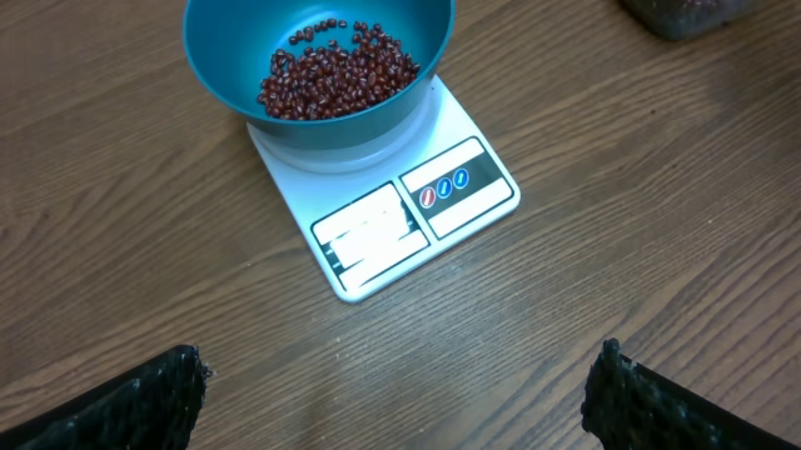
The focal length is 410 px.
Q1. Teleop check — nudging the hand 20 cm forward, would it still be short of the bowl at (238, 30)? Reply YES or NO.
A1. YES

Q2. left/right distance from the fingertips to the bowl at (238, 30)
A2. Just about 11.6 cm to the left.

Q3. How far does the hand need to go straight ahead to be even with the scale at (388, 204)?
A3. 19.9 cm ahead.

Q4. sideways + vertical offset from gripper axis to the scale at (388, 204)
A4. Move 0.9 cm to the left and 4.2 cm down.

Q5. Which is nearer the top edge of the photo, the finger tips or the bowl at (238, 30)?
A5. The bowl at (238, 30) is nearer the top of the photo than the finger tips.

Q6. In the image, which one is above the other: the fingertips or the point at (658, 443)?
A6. The fingertips appear above the point at (658, 443) in the image.

